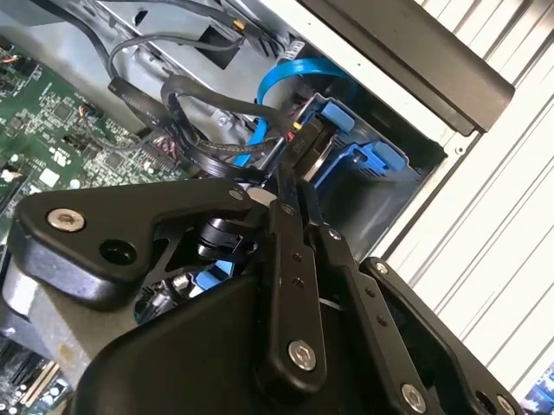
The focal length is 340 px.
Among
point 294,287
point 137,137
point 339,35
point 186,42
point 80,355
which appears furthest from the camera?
point 137,137

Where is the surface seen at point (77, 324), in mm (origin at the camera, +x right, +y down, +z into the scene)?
(-37, 22, 64)

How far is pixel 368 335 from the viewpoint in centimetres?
7.9

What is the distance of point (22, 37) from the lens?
0.977ft

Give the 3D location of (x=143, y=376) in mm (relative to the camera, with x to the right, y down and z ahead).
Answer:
(-22, 28, 56)

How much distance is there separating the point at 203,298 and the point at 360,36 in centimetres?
13.3

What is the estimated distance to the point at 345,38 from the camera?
0.15 m

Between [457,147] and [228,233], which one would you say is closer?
[228,233]

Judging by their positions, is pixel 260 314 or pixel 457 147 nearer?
pixel 260 314

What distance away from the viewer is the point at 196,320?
7.1 centimetres

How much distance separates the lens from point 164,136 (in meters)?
0.29

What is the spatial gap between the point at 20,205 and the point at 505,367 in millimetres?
432

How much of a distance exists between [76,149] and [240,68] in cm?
17.2

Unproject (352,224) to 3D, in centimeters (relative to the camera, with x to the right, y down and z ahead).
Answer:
(5.1, 1.2, 22.7)

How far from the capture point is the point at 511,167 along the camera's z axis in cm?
32.7

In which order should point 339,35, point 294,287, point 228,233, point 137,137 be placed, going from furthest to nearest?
point 137,137 > point 339,35 > point 228,233 > point 294,287

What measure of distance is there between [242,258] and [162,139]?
0.698ft

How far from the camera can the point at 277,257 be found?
9.2cm

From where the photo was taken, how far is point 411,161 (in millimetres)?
174

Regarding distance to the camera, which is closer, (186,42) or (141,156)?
(186,42)

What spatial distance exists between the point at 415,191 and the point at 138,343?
145 millimetres

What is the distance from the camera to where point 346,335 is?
3.39 inches

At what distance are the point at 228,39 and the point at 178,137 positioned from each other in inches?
3.66
